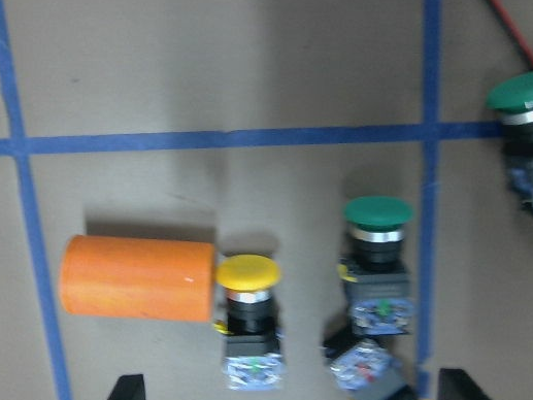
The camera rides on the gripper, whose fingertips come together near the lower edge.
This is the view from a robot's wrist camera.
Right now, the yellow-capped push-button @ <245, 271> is 11.8 cm from the gripper tips.
